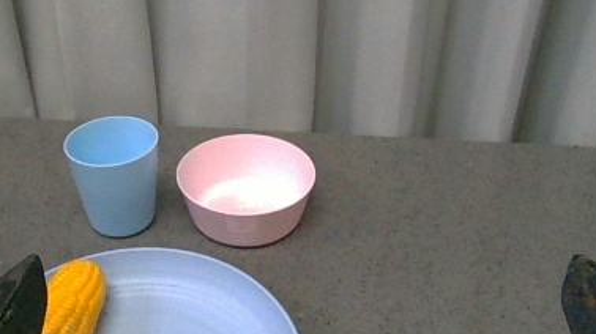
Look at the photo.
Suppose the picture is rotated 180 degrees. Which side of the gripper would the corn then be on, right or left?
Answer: right
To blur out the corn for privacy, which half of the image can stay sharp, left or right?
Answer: right
